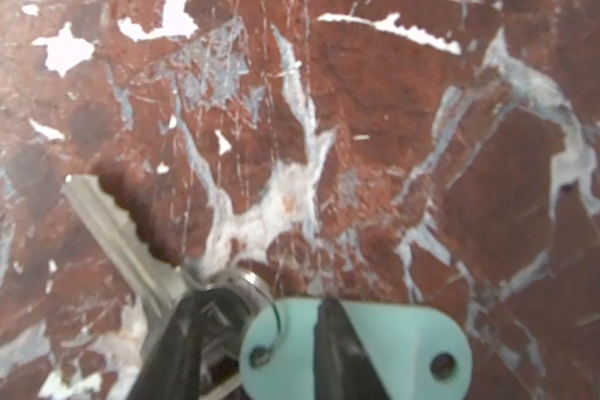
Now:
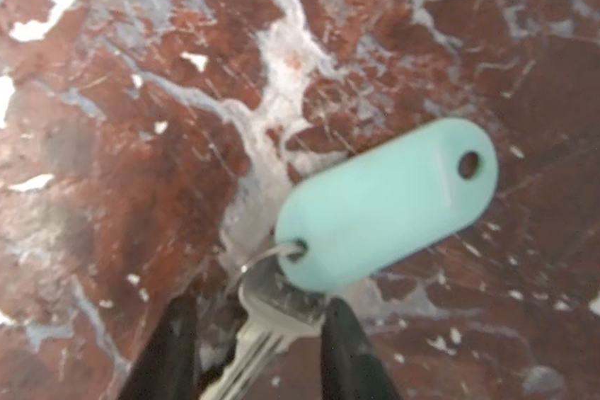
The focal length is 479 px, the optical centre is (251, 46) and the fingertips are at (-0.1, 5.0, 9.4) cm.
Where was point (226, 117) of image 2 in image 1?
[212, 203]
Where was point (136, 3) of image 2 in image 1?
[213, 70]
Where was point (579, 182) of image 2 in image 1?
out of view
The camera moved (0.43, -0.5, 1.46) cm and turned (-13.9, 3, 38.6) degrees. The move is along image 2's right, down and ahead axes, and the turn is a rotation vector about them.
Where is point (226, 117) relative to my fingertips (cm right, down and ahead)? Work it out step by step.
Same point in image 1: (212, 203)
Lens distortion: small, but non-square pixels can throw off triangulation
Depth by eye ≈ 9.3 cm
Right of the camera = (x − centre x) × depth / focal length = (226 − 251) × 9.3 / 479 = -0.5 cm
Down from the camera = (y − centre y) × depth / focal length = (117 − 46) × 9.3 / 479 = 1.4 cm
From the fingertips = (right, down, depth) − fingertips = (-0.5, 1.4, 9.3) − (-0.1, 5.0, 9.4) = (-0.4, -3.6, -0.1) cm
Between the fingers? no
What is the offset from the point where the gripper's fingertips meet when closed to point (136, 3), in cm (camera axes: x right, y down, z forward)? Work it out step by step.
Same point in image 1: (213, 70)
Lens distortion: small
Corrected for the turn = (213, 70) rotated by (13.9, -3, -38.6) degrees = (174, -11)
Disparity in x = 174 − 136 = 38 px
Pixels from centre = 174 − 251 = -77 px
Depth = (focal length × move right − pixels from centre × move ahead) / disparity = (479 × 0.43 − (-77) × 1.46) / 38 = (205.97 − (-112.42)) / 38 = 318.39 / 38 = 8.4 cm
Right of the camera = (x − centre x) × depth / focal length = (136 − 251) × 8.4 / 479 = -2.0 cm
Down from the camera = (y − centre y) × depth / focal length = (3 − 46) × 8.4 / 479 = -0.8 cm
From the fingertips = (right, down, depth) − fingertips = (-2.0, -0.8, 8.4) − (-0.1, 5.0, 9.4) = (-1.9, -5.8, -1.0) cm
Between the fingers? no
